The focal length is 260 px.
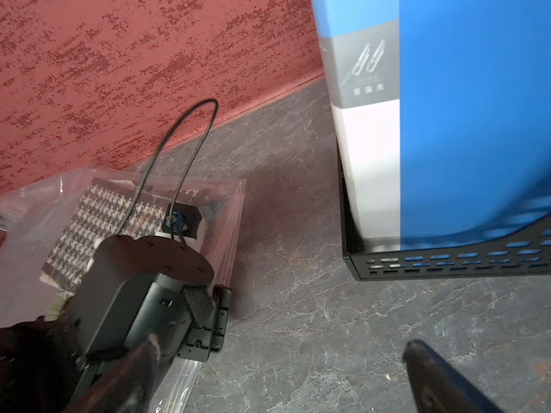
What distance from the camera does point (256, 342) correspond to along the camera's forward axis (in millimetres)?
327

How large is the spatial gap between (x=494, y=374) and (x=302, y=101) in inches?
17.04

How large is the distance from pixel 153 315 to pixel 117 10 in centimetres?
42.5

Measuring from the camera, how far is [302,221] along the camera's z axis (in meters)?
0.377

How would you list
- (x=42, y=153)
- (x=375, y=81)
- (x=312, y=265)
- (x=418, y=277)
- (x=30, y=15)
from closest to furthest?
1. (x=375, y=81)
2. (x=418, y=277)
3. (x=312, y=265)
4. (x=30, y=15)
5. (x=42, y=153)

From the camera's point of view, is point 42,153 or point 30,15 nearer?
point 30,15

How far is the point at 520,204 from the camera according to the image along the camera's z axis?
7.70 inches

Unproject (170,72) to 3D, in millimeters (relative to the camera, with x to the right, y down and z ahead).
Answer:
(-185, -219, 466)

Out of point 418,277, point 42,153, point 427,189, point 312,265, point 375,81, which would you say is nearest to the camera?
point 375,81

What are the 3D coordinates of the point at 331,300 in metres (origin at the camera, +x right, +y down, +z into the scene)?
(0.068, 0.106, 0.314)

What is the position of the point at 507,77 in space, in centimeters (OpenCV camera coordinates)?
(12.8, -6.6, 14.3)

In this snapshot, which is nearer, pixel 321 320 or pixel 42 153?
pixel 321 320

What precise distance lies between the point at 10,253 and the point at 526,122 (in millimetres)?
961

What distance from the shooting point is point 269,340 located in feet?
1.056

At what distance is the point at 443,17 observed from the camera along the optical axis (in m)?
0.132

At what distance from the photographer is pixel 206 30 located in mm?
419

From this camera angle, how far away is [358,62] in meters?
0.155

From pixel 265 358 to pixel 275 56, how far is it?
0.444 metres

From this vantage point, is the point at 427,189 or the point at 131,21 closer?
the point at 427,189

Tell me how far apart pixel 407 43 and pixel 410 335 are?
0.252m

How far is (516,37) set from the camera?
131 millimetres

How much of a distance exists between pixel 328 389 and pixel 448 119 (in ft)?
0.867

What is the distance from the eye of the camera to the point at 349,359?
0.281m
